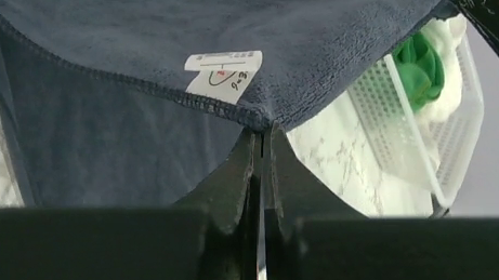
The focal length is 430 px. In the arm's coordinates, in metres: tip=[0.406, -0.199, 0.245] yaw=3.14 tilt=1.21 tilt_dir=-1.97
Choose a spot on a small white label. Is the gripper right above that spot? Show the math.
Small white label: pixel (245, 61)
Spot straight below the gripper: (39, 139)
Offset right in the picture ~ 0.019 m
Offset up in the picture ~ 0.033 m
Picture right, in the arm's axes = (cos(yaw), sin(yaw)) = (cos(3.14), sin(3.14)) = (-1.000, 0.002)
Picture up, in the arm's axes = (-sin(yaw), cos(yaw)) = (-0.002, -1.000)
Move = offset right * picture right + offset up * picture up = 0.019 * (-1.000, 0.002) + 0.033 * (-0.002, -1.000) = (-0.019, -0.033) m
New position = tip + move = (0.406, -0.199) + (-0.019, -0.033) = (0.387, -0.232) m
Length of the move = sqrt((-0.019)**2 + (-0.033)**2) = 0.038 m
Lined up (within 0.02 m)? 0.038 >= 0.02, so no
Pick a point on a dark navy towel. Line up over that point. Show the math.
Dark navy towel: pixel (79, 18)
Spot straight below the gripper: (39, 139)
Offset right in the picture ~ 0.003 m
Offset up in the picture ~ 0.082 m
Picture right, in the arm's axes = (cos(yaw), sin(yaw)) = (cos(3.14), sin(3.14)) = (-1.000, 0.002)
Picture up, in the arm's axes = (-sin(yaw), cos(yaw)) = (-0.002, -1.000)
Move = offset right * picture right + offset up * picture up = 0.003 * (-1.000, 0.002) + 0.082 * (-0.002, -1.000) = (-0.003, -0.082) m
New position = tip + move = (0.406, -0.199) + (-0.003, -0.082) = (0.403, -0.281) m
Length of the move = sqrt((-0.003)**2 + (-0.082)**2) = 0.082 m
Lined up before moving (within 0.02 m)? 0.082 >= 0.02, so no
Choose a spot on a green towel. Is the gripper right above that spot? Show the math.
Green towel: pixel (425, 89)
Spot straight below the gripper: (39, 139)
Offset right in the picture ~ 0.424 m
Offset up in the picture ~ 0.067 m
Picture right, in the arm's axes = (cos(yaw), sin(yaw)) = (cos(3.14), sin(3.14)) = (-1.000, 0.002)
Picture up, in the arm's axes = (-sin(yaw), cos(yaw)) = (-0.002, -1.000)
Move = offset right * picture right + offset up * picture up = 0.424 * (-1.000, 0.002) + 0.067 * (-0.002, -1.000) = (-0.424, -0.066) m
New position = tip + move = (0.406, -0.199) + (-0.424, -0.066) = (-0.018, -0.265) m
Length of the move = sqrt((-0.424)**2 + (-0.066)**2) = 0.429 m
Lined up (within 0.02 m)? 0.429 >= 0.02, so no
